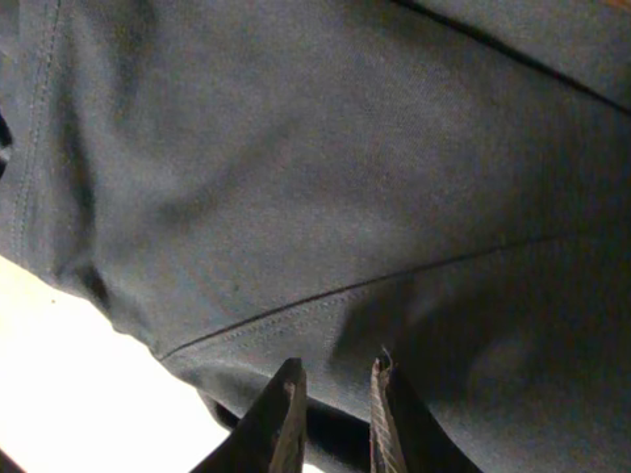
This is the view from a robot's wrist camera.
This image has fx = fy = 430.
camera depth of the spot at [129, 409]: 0.252 metres
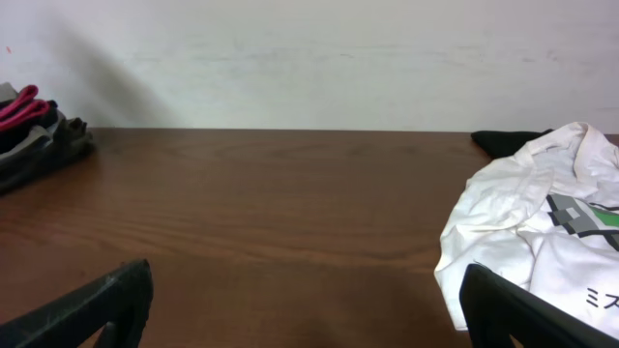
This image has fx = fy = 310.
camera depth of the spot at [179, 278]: 0.315 metres
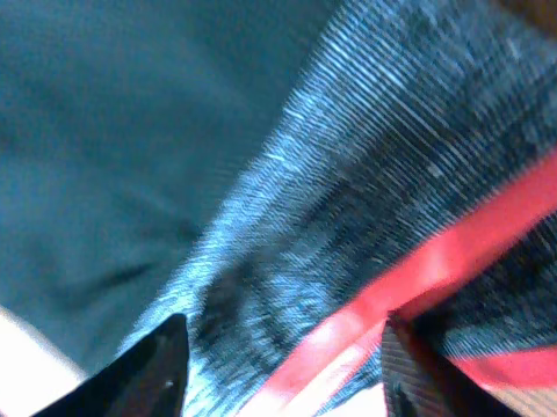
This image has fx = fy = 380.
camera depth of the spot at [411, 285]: 0.117 metres
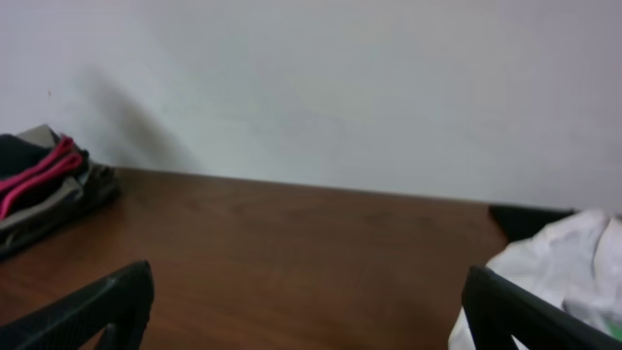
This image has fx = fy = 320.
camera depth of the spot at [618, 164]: 0.510 metres
